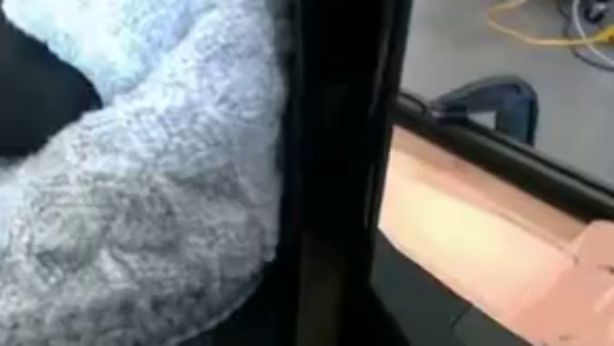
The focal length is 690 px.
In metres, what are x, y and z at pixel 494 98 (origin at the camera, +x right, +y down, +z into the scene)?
(0.127, -0.052, 0.486)

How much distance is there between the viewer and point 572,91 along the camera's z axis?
2251 millimetres

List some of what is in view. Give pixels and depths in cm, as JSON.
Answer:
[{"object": "phone", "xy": [342, 9], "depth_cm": 6.4}]

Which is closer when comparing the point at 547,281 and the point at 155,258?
the point at 155,258

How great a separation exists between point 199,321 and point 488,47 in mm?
2573

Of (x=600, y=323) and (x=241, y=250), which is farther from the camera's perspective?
(x=600, y=323)

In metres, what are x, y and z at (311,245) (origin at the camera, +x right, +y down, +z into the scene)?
(0.000, 0.008, 0.078)

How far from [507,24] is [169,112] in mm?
2786

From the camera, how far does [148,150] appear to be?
72 millimetres

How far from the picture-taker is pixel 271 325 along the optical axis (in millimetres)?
72

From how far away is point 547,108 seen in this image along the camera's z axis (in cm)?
217.2

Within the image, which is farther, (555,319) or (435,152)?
(435,152)

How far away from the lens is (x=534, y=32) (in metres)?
2.63

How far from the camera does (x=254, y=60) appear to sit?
0.248 ft

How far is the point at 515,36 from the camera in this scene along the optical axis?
2.60m

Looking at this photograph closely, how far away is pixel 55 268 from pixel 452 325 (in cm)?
4.1

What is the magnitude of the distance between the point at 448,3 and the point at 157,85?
2928mm

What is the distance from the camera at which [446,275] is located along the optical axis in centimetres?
37.9
